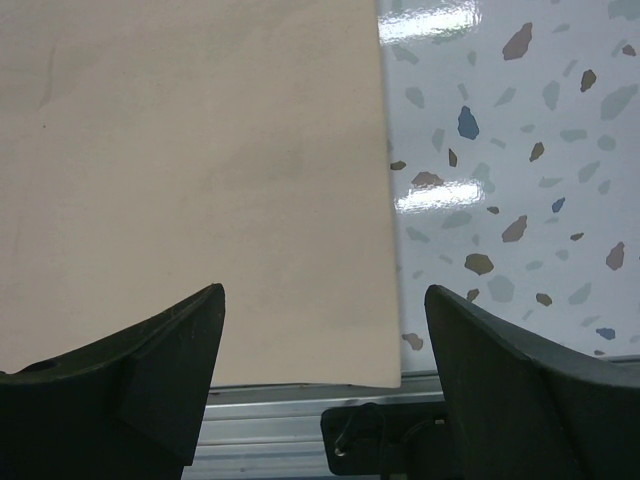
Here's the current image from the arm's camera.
- I need the actual distance from point 382,177 to point 404,464, not the on-screen one.
A: 0.220 meters
B: 0.109 meters
- A
- Point 382,177 — depth?
A: 0.268 meters
B: 0.170 meters
- A
- how far away is point 131,248 from the camera in this shot
A: 0.602 meters
B: 0.425 meters
C: 0.851 meters
D: 0.301 meters
- D
- What depth does the camera see point 136,194 at?
A: 0.285 meters
B: 0.155 meters
C: 0.085 meters
- A
- Which one is less deep in the scene, point 404,464 or point 147,361?
A: point 147,361
B: point 404,464
- A
- How far is it from point 136,194 over to point 147,361?
A: 0.418 meters
B: 0.233 meters
C: 0.130 meters
- B
